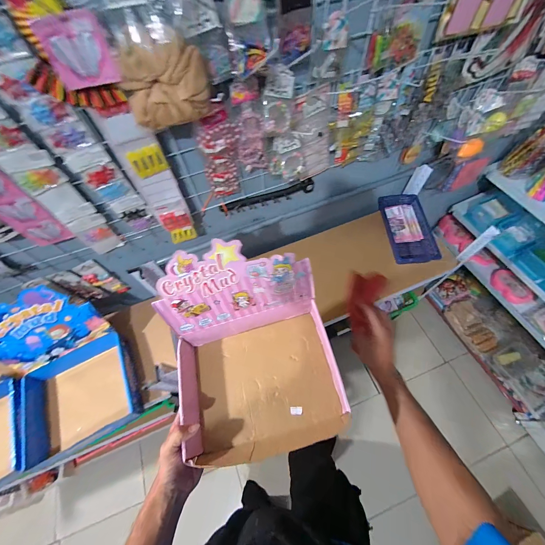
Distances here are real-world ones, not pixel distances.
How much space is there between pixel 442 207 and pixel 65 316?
1.40 metres

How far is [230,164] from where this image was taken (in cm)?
54.5

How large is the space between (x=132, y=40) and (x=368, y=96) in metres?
0.43

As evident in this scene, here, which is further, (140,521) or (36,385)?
(36,385)

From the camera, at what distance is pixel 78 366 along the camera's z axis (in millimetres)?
690

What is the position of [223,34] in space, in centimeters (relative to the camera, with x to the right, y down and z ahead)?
(-6.7, -32.5, 34.9)

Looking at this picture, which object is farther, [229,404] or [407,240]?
[407,240]

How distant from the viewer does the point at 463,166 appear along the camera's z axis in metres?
0.84

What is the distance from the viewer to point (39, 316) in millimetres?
590

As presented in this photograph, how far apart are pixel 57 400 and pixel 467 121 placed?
1222mm

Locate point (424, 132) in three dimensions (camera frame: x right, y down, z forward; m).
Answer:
(0.406, -0.373, 0.683)

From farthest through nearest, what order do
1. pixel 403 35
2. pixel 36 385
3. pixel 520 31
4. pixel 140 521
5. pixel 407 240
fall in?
pixel 407 240 > pixel 36 385 > pixel 520 31 > pixel 403 35 > pixel 140 521

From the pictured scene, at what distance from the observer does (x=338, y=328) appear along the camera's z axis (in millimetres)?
895

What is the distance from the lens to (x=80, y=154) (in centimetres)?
42.2

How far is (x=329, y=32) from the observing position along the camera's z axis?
16.26 inches

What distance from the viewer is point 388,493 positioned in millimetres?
1036

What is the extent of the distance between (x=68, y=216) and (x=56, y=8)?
0.31m

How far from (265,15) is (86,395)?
2.907ft

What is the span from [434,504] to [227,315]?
0.42 metres

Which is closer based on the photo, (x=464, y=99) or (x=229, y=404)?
(x=229, y=404)

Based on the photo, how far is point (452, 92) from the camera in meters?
0.61

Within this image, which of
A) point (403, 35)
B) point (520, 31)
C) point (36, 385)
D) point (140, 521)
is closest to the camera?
point (140, 521)

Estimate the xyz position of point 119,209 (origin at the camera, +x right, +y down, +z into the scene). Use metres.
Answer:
(-0.323, -0.133, 0.542)
